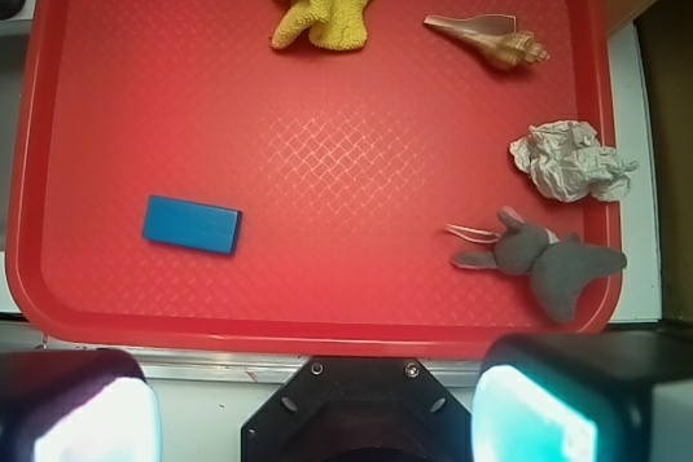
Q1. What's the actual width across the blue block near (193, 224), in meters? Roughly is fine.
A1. 0.03 meters

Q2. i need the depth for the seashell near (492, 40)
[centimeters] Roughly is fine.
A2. 31 centimeters

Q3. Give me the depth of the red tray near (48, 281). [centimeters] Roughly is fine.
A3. 31 centimeters

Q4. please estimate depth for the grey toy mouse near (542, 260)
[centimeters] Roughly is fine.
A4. 27 centimeters

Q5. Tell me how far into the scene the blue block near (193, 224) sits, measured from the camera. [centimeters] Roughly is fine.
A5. 30 centimeters

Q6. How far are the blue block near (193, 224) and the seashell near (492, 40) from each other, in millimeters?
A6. 256 millimeters

